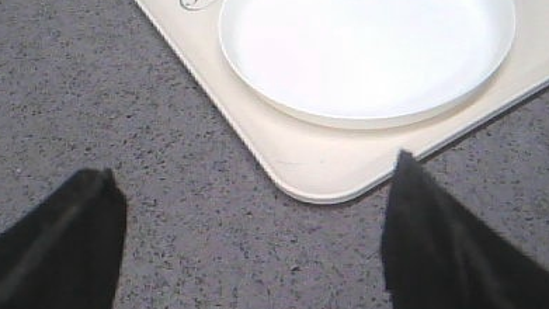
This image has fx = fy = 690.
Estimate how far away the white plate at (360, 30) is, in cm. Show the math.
Real span: about 18.1 cm
Opposite edges: (219, 29), (514, 29)
Span in pixels = 514 - 219 = 295 px
Distance = focal length * real span / span in pixels = 690 * 18.1 / 295 = 42.3 cm
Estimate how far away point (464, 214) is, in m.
0.096
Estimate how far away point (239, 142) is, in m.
0.392
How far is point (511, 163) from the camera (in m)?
0.358
